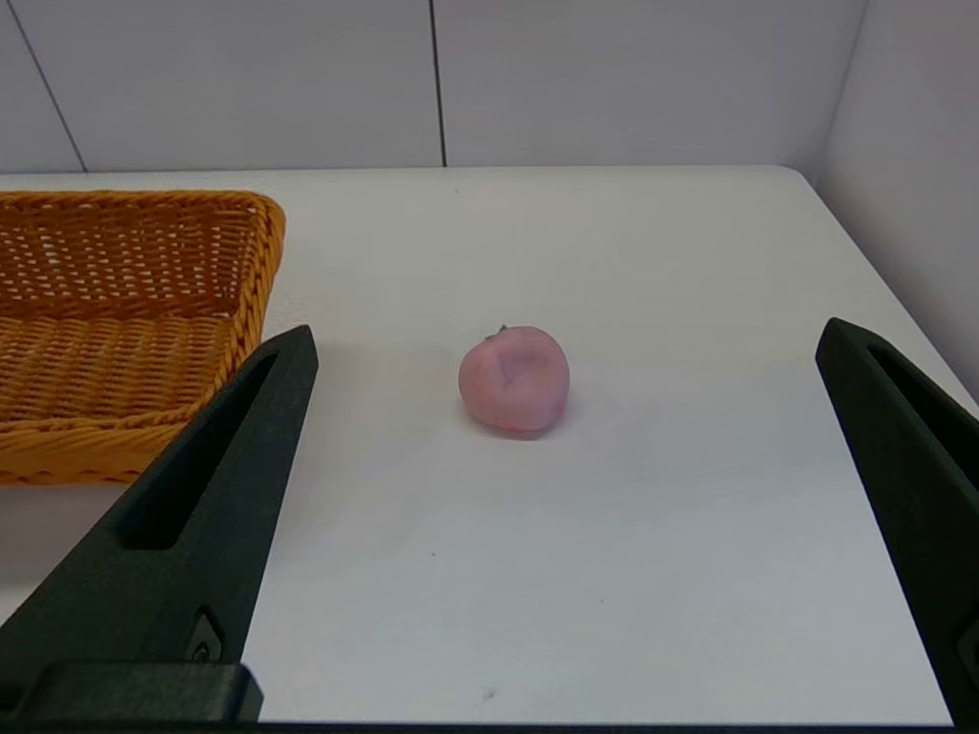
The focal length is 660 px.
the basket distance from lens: 44.2 cm
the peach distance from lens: 35.3 cm
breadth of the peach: 6.0 cm
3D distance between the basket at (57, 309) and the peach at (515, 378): 32.4 cm
